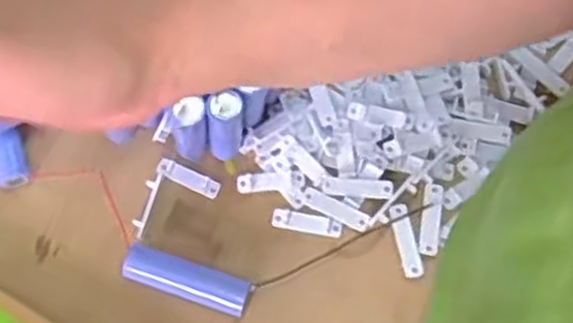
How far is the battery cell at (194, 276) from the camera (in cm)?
39.7
